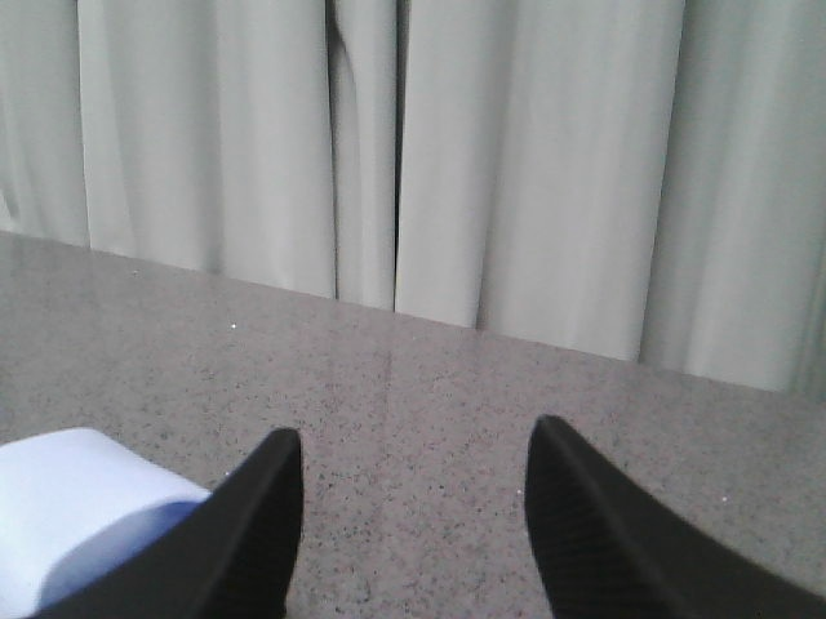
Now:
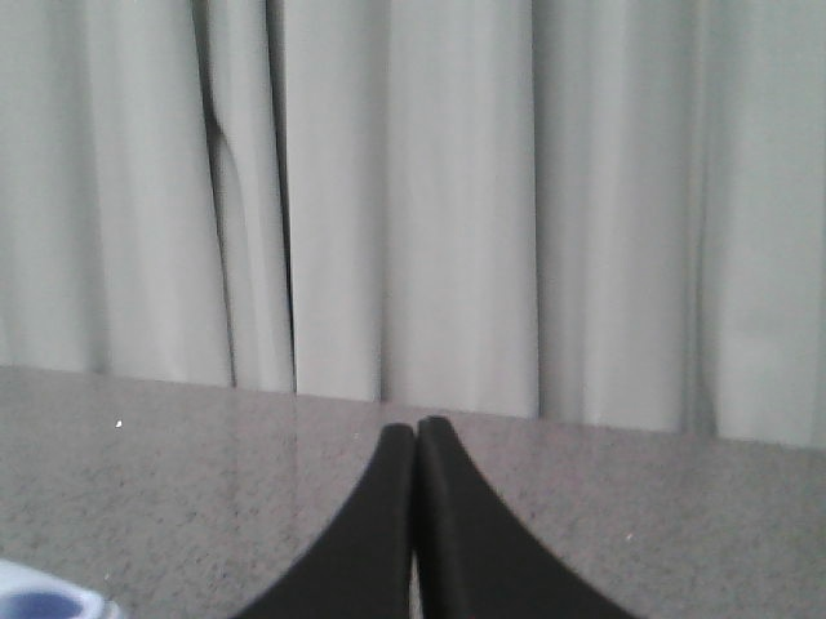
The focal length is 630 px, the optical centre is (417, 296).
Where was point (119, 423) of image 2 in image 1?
[233, 325]
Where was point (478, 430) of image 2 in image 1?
[574, 369]
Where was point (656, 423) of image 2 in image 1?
[764, 381]
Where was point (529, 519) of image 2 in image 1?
[622, 467]
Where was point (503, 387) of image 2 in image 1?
[604, 328]
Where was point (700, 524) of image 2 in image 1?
[801, 495]
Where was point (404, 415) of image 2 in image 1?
[500, 346]
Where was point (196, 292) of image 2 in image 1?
[306, 204]
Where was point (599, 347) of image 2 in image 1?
[714, 298]
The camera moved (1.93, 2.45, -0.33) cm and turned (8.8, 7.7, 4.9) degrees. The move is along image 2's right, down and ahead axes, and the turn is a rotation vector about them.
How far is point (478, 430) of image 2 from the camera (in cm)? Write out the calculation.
Match in image 1: (574, 369)
Lens distortion: small
With the camera's turn undone = (574, 369) rotated by (-8.8, -7.7, -4.9) degrees = (499, 456)
Shift in y = 456 - 430 = 26 px
Pixels from centre = 456 - 296 = 160 px
Depth = (focal length · move down - pixels from centre · move ahead) / shift = (630 · 2.45 - 160 · (-0.33)) / 26 = (1543.5 - (-52.8)) / 26 = 1596.3 / 26 = 61.4 cm
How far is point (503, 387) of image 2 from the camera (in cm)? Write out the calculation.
Match in image 1: (604, 328)
Lens distortion: small
With the camera's turn undone = (604, 328) rotated by (-8.8, -7.7, -4.9) degrees = (523, 412)
Shift in y = 412 - 387 = 25 px
Pixels from centre = 412 - 296 = 116 px
Depth = (focal length · move down - pixels from centre · move ahead) / shift = (630 · 2.45 - 116 · (-0.33)) / 25 = (1543.5 - (-38.28)) / 25 = 1581.78 / 25 = 63.3 cm
